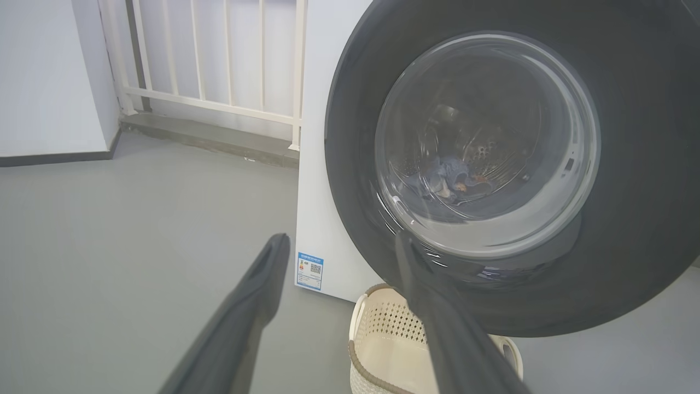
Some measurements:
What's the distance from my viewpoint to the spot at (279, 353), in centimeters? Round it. I'd say 57 cm.
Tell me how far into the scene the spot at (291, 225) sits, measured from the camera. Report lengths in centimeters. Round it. About 100 cm.
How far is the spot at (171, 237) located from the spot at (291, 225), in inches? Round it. Roughly 15 in.
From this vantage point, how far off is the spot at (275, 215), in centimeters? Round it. The depth is 106 cm.
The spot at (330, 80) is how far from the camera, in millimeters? It's roughly 447 mm from the lens.
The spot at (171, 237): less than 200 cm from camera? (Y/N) Y
